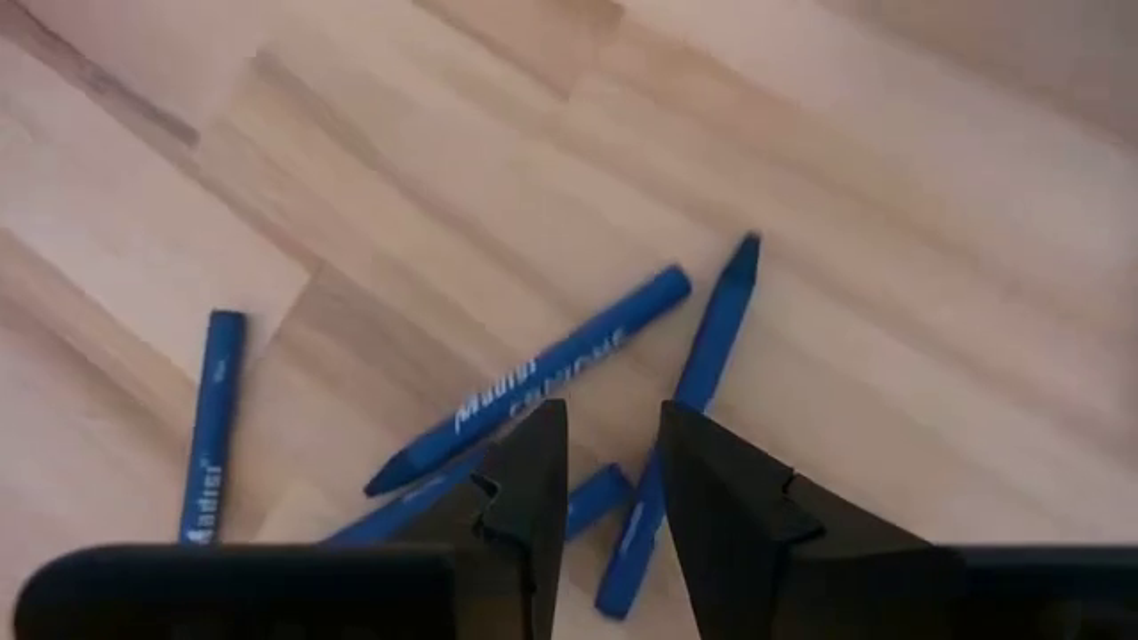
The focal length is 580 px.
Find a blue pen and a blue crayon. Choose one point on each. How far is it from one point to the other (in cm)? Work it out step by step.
Blue pen: pixel (617, 322), depth: about 12.7 cm
Blue crayon: pixel (200, 525), depth: about 13.9 cm
Difference in the image plane: about 11.2 cm
Depth difference = 13.9 - 12.7 = 1.2 cm
Total distance = sqrt(difference in the image plane^2 + depth difference^2) = sqrt(11.2^2 + 1.2^2) = 11.3 cm
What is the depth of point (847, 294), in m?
0.124
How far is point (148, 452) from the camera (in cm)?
14.8
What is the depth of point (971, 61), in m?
0.124
